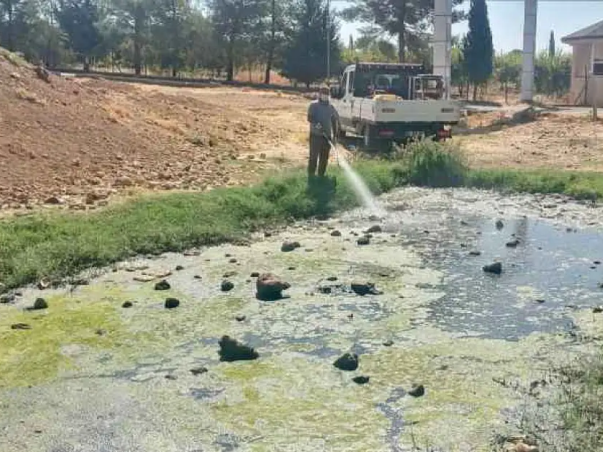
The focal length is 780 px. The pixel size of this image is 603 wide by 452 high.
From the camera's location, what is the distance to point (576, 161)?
17.5 m

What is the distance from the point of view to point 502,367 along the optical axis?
582 cm

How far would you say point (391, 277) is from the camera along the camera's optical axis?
853cm

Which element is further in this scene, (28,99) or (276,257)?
(28,99)

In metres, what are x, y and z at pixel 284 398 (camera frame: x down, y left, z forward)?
(1.18, 0.12, 5.35)

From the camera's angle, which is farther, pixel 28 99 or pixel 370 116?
pixel 370 116

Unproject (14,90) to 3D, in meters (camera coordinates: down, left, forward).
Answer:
(-2.62, 5.54, 15.24)

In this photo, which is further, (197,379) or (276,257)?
(276,257)

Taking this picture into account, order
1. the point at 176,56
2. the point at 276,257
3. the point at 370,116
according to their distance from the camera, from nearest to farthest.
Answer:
1. the point at 276,257
2. the point at 370,116
3. the point at 176,56

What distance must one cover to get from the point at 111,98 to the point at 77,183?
683 cm

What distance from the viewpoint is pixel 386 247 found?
10.0 metres

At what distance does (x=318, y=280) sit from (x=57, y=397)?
140 inches

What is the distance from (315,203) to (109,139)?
15.9 feet

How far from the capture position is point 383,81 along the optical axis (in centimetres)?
2036

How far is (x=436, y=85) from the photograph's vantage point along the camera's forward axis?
20255 mm

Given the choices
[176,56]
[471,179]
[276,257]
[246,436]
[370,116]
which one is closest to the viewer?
[246,436]

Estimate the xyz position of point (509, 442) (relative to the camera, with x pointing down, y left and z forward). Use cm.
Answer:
(129, -124, 462)

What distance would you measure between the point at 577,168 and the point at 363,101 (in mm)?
5405

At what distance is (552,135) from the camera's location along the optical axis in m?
21.8

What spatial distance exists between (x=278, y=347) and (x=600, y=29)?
33.1m

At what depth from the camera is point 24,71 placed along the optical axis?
55.2 feet

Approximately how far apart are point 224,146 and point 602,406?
13704 millimetres

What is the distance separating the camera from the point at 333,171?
1505 cm
